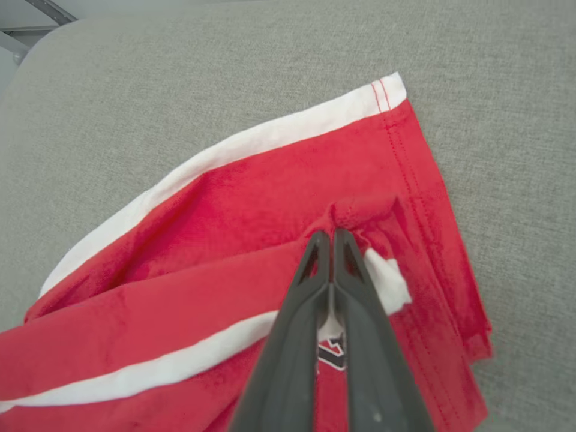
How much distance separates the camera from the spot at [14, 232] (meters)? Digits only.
0.299
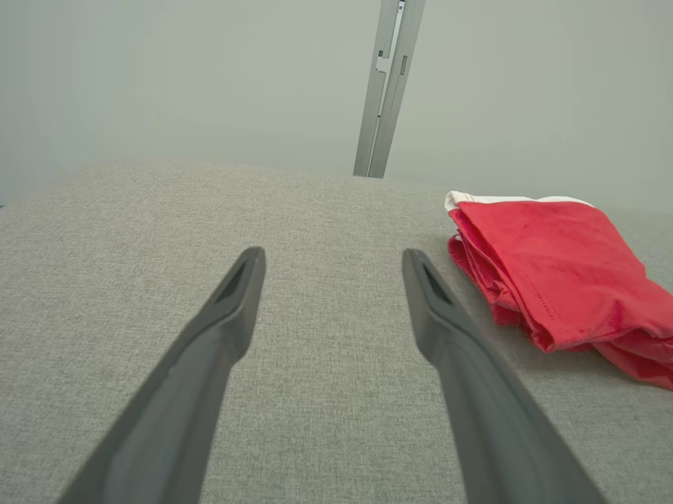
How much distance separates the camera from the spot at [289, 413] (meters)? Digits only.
0.190
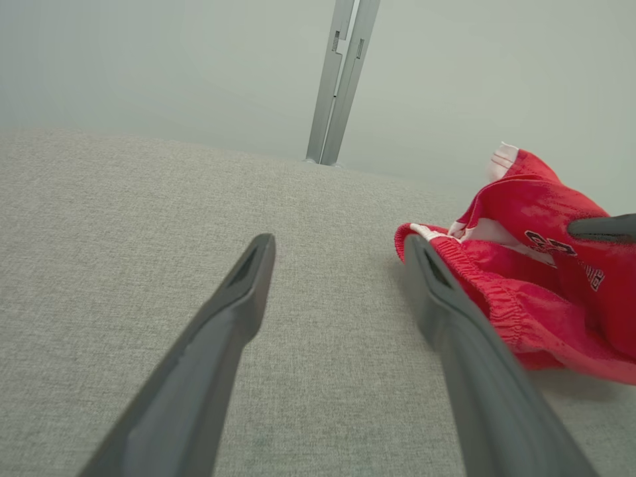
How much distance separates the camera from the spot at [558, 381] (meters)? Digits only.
0.215
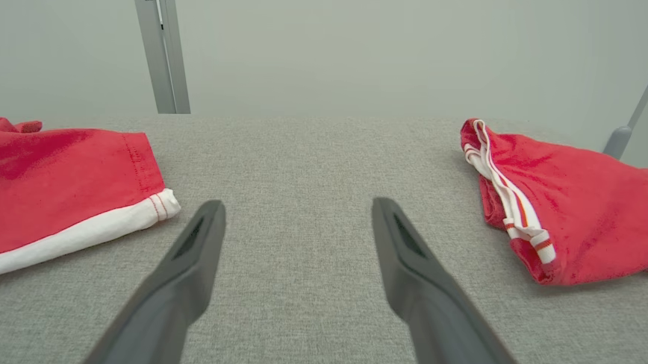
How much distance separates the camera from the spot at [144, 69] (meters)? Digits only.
0.715
